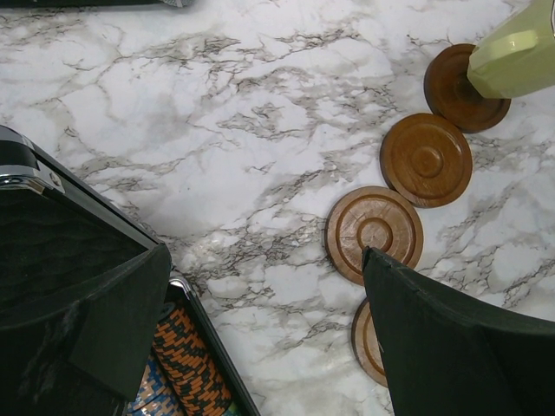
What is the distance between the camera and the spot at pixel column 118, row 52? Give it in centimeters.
Roughly 36.0 cm
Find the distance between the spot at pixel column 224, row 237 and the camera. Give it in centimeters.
Roughly 35.3 cm
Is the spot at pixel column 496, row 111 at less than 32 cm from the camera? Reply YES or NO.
NO
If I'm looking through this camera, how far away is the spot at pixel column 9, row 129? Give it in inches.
Roughly 4.9 in
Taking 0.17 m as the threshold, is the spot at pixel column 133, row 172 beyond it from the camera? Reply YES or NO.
YES
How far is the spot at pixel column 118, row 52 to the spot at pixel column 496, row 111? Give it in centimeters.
Roughly 43.9 cm
